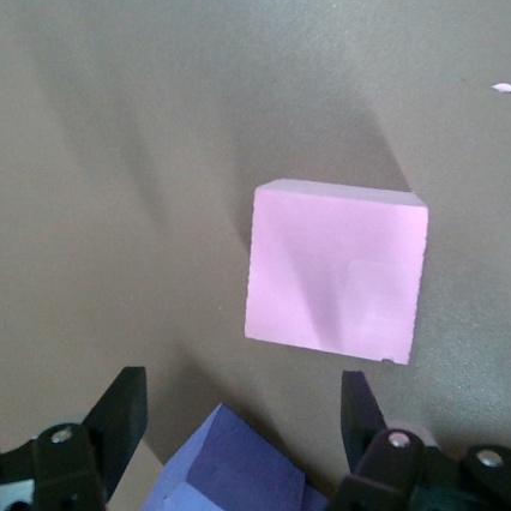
Prompt: Follow the gripper's pointing line: does it get within 1 inch of the pink block seen at (336, 250)? True or false?
Response: False.

